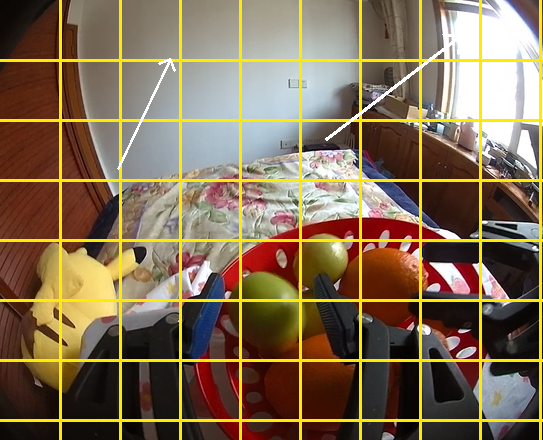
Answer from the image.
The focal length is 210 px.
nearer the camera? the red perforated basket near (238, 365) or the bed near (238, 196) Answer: the red perforated basket
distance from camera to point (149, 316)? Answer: 21.7 cm
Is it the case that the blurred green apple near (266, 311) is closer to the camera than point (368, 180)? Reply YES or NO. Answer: YES
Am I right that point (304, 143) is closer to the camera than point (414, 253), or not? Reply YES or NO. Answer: NO
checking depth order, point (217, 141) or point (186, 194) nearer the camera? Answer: point (186, 194)
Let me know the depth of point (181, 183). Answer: 101.5 cm
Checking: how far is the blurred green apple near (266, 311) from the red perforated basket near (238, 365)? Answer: 5.9 cm
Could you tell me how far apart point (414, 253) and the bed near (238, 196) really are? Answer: 79.6 cm
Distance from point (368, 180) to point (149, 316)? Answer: 108.1 cm
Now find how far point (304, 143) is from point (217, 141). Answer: 84.3 cm
